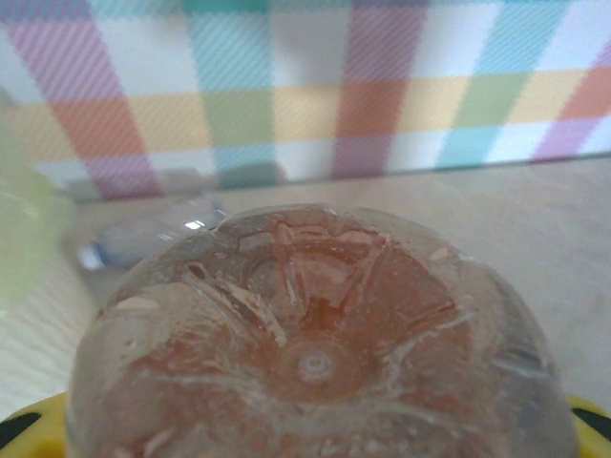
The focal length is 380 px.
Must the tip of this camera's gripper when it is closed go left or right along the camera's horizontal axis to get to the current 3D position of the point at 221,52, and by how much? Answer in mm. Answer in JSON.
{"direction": "left", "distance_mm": 89}

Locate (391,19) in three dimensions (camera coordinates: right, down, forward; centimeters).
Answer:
(10.2, -23.5, 41.5)

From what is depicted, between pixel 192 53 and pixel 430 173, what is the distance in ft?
1.31

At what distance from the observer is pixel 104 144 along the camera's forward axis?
1.599ft

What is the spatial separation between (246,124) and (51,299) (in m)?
0.30

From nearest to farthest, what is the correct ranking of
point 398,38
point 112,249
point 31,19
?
point 31,19, point 398,38, point 112,249

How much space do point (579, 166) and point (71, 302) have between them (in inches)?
30.17

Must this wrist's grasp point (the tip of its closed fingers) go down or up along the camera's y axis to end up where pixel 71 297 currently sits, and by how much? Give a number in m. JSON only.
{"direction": "down", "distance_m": 0.028}

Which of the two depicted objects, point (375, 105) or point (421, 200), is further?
point (421, 200)

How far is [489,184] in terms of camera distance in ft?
1.97

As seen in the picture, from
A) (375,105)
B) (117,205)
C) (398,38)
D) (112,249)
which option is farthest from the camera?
(117,205)

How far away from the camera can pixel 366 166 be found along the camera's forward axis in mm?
594

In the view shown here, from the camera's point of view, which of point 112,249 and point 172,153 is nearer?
point 112,249

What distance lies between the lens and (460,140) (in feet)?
1.90

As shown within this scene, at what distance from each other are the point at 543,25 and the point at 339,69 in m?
0.25

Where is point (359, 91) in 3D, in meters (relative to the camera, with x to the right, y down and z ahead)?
(0.077, -0.180, 0.483)

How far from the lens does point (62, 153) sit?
0.49 meters

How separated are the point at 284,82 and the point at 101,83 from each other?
0.21 metres

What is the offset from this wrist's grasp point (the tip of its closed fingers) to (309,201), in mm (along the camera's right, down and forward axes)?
(14, -78, 475)

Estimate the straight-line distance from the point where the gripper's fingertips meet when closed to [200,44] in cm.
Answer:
40.6

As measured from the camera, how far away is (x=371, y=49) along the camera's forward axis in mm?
439

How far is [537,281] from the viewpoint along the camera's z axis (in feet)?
1.63

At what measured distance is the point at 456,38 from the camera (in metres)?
0.45

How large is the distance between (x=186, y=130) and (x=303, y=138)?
0.16 meters

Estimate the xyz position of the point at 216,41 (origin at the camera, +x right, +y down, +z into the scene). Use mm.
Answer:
(-91, -205, 405)

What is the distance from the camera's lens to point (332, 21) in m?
0.41

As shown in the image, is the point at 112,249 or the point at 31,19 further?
the point at 112,249
